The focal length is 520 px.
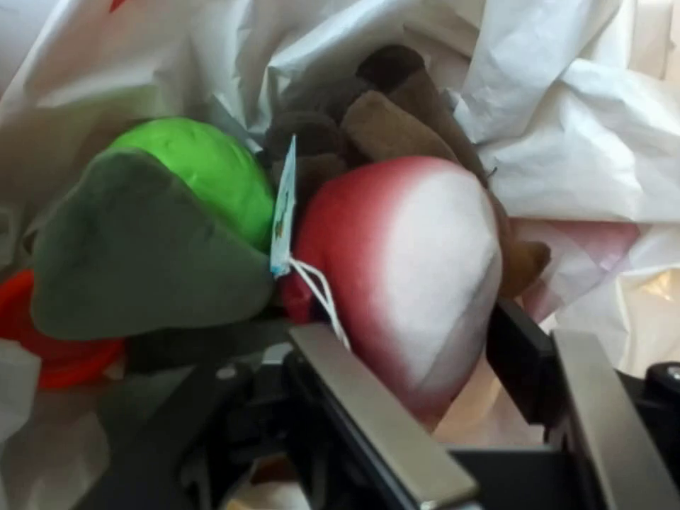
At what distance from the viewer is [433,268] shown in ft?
0.452

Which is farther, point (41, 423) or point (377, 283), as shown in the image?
point (41, 423)

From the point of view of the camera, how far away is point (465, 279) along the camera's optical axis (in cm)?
13.8

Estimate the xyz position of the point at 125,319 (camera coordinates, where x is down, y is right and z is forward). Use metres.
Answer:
(0.019, -0.063, 0.149)

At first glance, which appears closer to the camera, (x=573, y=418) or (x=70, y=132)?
(x=573, y=418)

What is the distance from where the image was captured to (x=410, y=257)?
5.43 inches

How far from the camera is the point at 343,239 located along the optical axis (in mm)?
143

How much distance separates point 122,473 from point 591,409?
0.085 meters

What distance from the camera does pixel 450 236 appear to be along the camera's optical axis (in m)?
0.141

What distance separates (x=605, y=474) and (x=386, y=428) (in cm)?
3.4

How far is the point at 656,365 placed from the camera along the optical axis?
0.418 feet

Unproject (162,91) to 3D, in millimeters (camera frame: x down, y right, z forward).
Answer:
(-64, -69, 201)

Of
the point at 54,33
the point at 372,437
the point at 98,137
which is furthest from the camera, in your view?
the point at 98,137

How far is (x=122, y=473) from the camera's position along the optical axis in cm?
8.0

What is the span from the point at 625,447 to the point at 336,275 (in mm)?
77

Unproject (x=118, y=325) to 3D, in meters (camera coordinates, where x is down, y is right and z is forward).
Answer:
(0.021, -0.065, 0.150)

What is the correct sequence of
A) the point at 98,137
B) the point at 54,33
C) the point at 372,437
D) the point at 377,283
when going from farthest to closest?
the point at 98,137, the point at 54,33, the point at 377,283, the point at 372,437

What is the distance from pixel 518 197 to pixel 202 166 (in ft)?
0.416

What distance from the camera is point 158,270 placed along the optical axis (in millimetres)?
142

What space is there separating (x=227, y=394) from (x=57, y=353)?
0.124 meters

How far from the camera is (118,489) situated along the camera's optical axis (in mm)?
77

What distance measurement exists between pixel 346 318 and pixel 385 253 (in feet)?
0.066

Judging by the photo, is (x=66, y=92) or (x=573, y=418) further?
(x=66, y=92)
